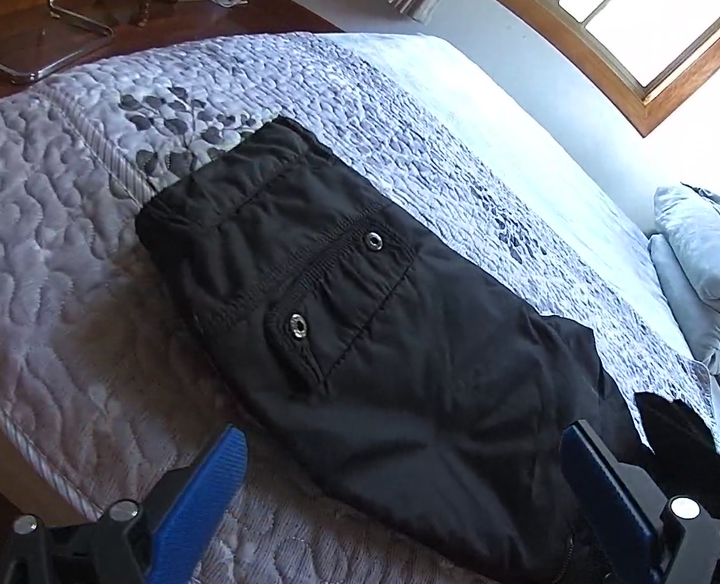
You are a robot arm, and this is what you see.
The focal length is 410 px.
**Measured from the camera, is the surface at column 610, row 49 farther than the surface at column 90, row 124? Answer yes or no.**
Yes.

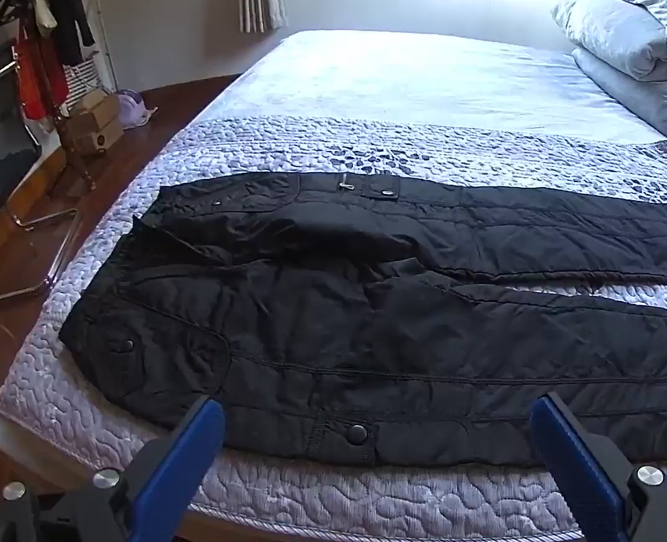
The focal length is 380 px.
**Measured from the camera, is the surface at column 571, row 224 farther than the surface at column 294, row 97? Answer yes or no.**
No.

